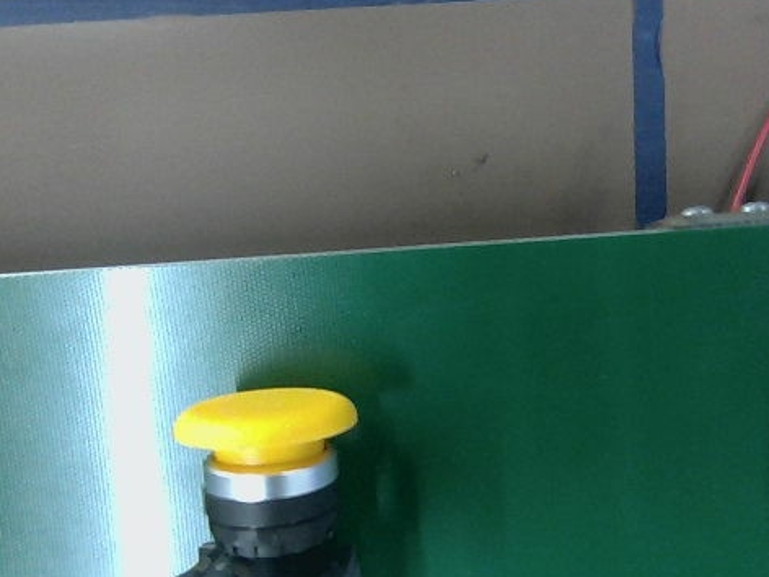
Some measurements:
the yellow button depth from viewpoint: 165 millimeters.
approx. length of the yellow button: 39 millimeters.
